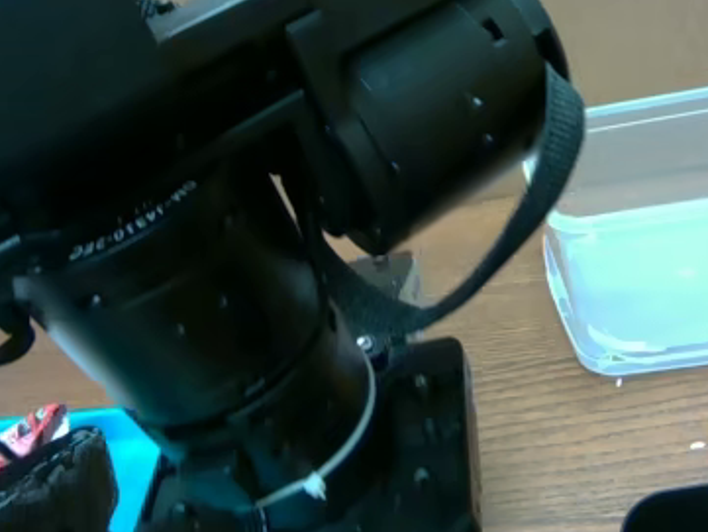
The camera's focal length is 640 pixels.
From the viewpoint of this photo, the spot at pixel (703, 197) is 48.2 cm away.
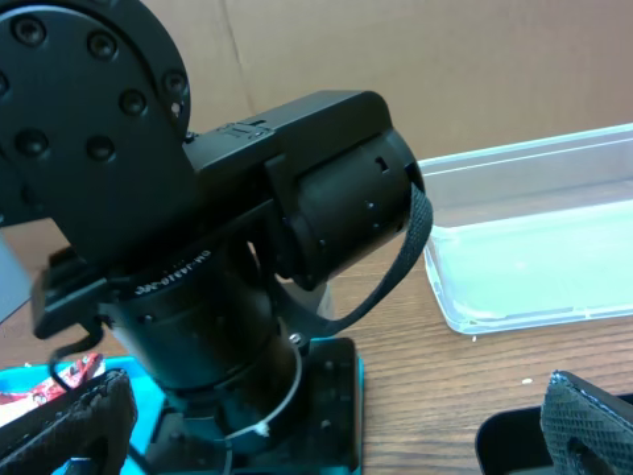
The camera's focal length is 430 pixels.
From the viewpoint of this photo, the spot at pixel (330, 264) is 16.4 cm away.
